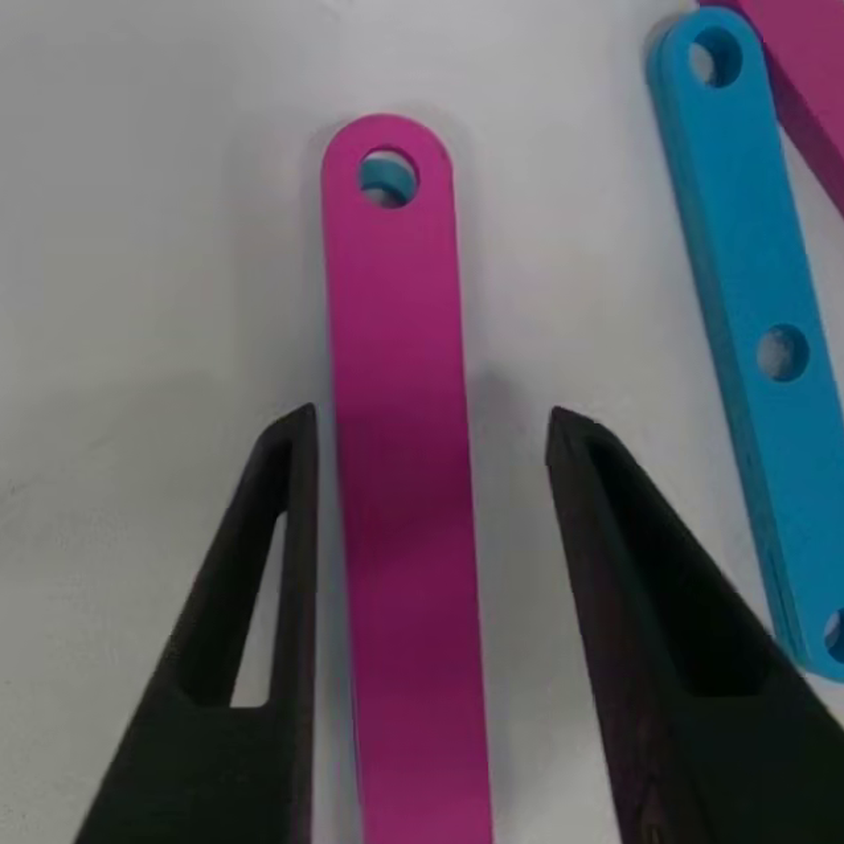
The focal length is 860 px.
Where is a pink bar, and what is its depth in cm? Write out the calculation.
Location: (390, 246)
Edge pixels: (342, 510), (472, 502)
Apparent size = √((472 − 342)² + (510 − 502)²) = 130 px
Real size ≈ 2.0 cm
Depth = focal length × real size / apparent size = 860 × 2.0 / 130 = 13.2 cm
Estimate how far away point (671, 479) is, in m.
0.148
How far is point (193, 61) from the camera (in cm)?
13.4
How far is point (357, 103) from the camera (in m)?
0.139
